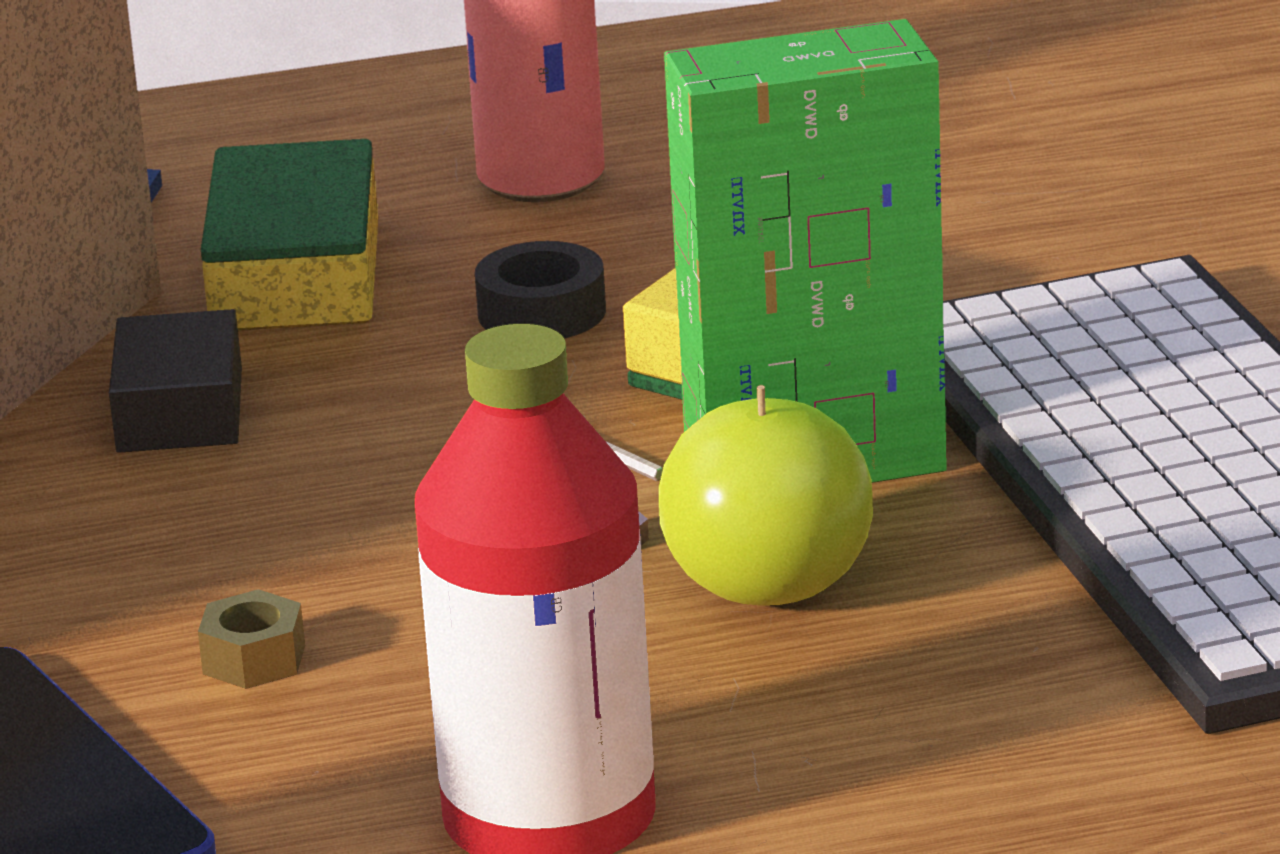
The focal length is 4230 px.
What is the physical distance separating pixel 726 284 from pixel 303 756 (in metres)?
0.228

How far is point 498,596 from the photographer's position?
49.62 inches

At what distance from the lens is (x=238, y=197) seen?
1.667 metres

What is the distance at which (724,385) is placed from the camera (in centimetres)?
147.9

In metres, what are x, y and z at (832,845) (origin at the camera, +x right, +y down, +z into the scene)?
(0.060, 0.130, 1.308)

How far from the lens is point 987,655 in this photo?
1.403m

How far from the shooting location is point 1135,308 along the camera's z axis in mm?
1584

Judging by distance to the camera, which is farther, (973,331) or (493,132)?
(493,132)

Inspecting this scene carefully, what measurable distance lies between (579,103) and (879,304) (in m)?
0.278

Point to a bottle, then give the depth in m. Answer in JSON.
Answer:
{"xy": [534, 615], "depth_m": 1.262}

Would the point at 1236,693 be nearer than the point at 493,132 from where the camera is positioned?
Yes

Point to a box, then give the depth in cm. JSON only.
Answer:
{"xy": [176, 381], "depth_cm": 155.1}

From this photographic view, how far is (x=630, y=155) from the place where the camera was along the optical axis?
1771 millimetres

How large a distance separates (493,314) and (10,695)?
1.000 feet

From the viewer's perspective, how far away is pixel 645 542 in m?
1.481

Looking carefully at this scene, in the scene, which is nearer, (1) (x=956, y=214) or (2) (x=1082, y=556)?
(2) (x=1082, y=556)

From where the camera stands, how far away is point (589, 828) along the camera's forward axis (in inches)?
51.24

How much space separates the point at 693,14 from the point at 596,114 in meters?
0.186

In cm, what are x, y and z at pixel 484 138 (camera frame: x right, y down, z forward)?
(-6.4, -11.8, 172.8)
